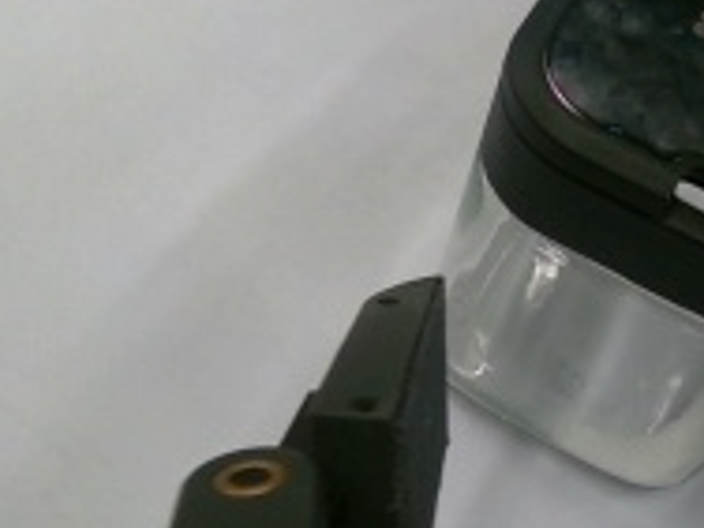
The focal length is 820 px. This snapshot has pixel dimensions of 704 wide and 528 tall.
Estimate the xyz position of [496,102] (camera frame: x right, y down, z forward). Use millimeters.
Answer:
(22, -24, 121)

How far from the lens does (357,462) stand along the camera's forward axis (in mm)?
75

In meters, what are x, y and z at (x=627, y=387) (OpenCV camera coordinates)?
(0.051, 0.023, 0.143)

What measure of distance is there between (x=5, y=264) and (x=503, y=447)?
11.3 centimetres

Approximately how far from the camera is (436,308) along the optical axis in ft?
0.328

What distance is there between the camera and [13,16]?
0.233m

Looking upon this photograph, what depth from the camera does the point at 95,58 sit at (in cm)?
22.8

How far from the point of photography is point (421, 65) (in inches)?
9.44

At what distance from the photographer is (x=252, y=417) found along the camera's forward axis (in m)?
0.174

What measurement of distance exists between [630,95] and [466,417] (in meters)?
0.086

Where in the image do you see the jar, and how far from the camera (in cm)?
(586, 342), 14.0 cm

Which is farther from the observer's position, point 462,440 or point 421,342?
point 462,440

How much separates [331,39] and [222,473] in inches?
7.30

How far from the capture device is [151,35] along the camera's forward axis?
0.235 meters

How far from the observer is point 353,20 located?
247mm

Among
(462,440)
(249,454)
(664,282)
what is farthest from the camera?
(462,440)

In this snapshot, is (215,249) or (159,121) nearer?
(215,249)

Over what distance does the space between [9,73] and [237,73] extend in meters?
0.053
